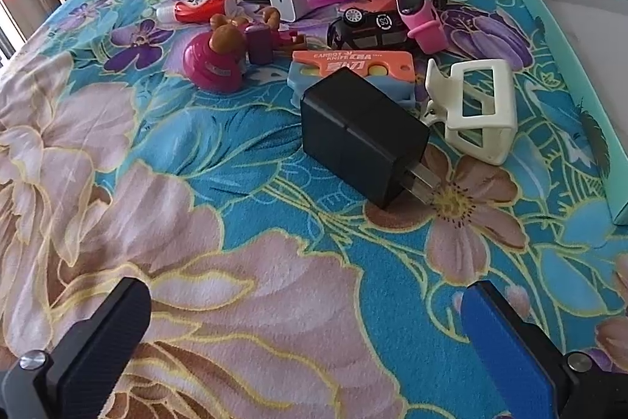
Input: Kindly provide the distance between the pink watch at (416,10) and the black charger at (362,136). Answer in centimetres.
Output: approximately 10.4 centimeters
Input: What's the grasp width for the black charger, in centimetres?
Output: approximately 4.3 centimeters
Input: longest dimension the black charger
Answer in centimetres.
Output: approximately 6.8 centimeters
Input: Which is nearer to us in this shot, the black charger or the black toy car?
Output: the black charger
